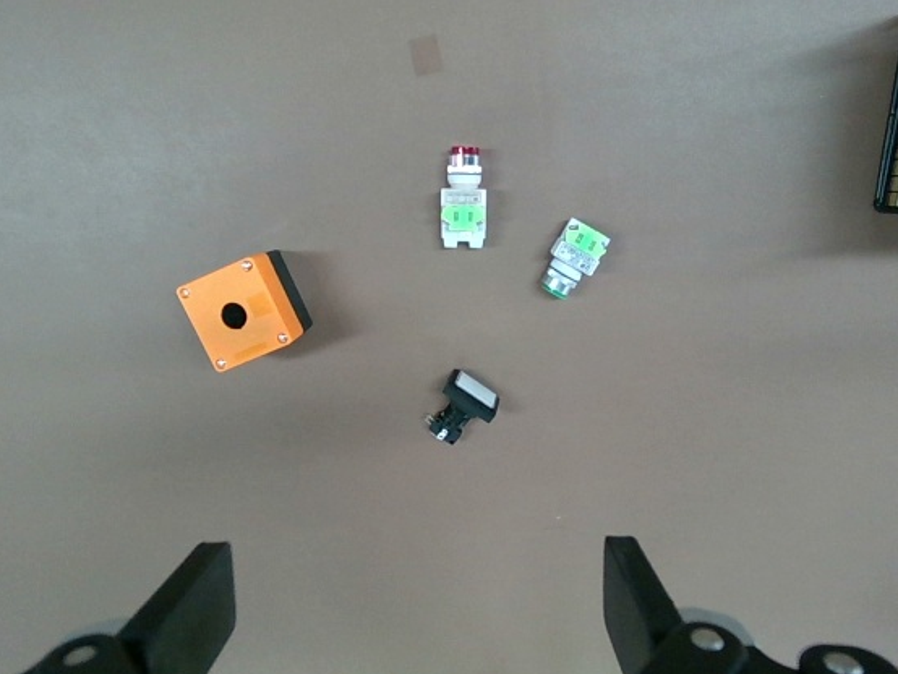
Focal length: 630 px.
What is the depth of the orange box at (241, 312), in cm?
51.3
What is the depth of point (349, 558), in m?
0.62
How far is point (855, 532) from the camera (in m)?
0.59
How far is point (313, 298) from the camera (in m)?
0.56
